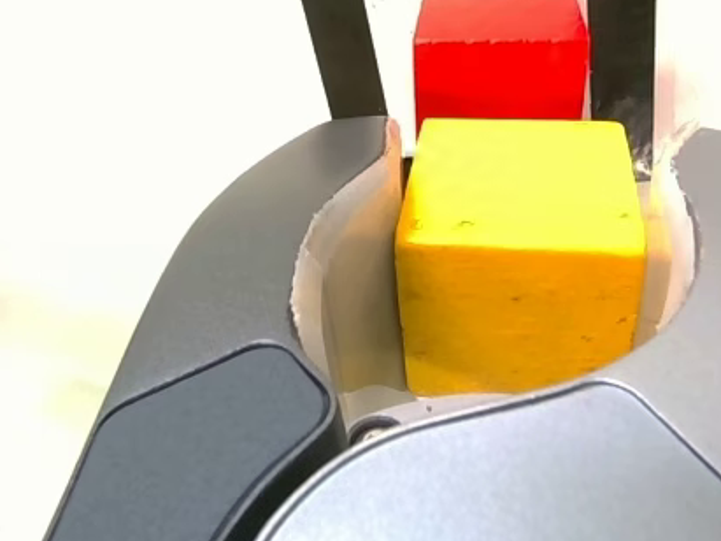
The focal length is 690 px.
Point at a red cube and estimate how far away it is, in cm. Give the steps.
Pixel: (497, 57)
Edge pixels: (415, 60), (588, 54)
Size in pixels = √((588 - 415)² + (60 - 54)²) = 173 px
Physical size ≈ 4.0 cm
Depth = focal length × physical size / size in pixels = 690 × 4.0 / 173 = 16.0 cm
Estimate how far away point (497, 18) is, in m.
0.17
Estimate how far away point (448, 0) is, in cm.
18.0
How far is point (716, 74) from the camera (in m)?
0.20
